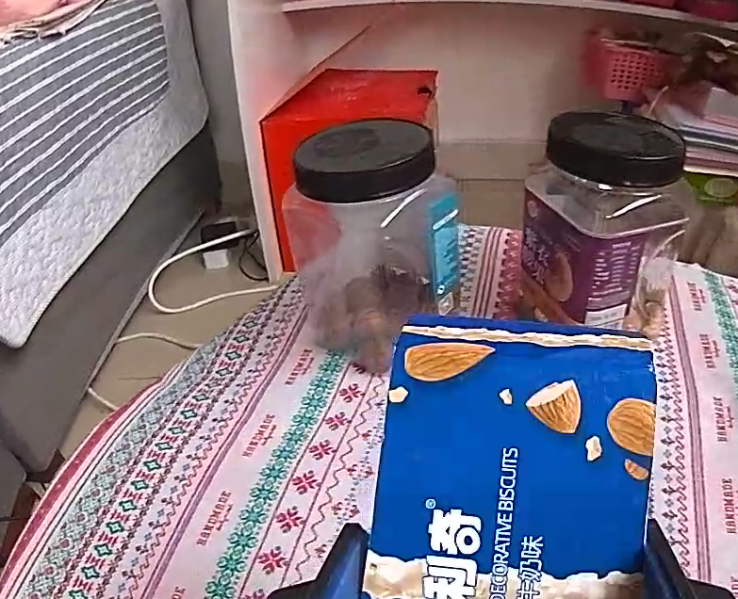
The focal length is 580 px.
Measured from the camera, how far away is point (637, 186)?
1.060ft

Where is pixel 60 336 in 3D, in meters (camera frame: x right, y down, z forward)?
(-0.438, 0.033, 0.734)

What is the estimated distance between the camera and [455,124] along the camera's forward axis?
1.237m

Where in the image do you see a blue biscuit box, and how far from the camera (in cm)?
(508, 551), 9.9 cm

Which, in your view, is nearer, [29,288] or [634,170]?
[634,170]

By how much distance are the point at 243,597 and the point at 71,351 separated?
1.975 ft

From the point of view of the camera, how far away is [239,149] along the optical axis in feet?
4.105

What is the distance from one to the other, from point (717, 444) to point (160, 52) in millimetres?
1010

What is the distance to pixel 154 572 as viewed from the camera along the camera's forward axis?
307 millimetres

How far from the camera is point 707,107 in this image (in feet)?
2.533

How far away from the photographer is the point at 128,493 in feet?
1.177

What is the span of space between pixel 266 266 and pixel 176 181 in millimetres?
251

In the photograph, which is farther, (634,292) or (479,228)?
(479,228)

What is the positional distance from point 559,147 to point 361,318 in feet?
0.584

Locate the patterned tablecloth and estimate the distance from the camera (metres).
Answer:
(211, 487), 0.356 metres

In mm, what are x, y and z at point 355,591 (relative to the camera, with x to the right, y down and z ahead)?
(-4, 54, 100)

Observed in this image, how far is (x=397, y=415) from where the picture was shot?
115mm

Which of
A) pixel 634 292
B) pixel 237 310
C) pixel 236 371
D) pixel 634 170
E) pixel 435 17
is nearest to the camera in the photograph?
pixel 634 170

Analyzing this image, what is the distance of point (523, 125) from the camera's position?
1.219m
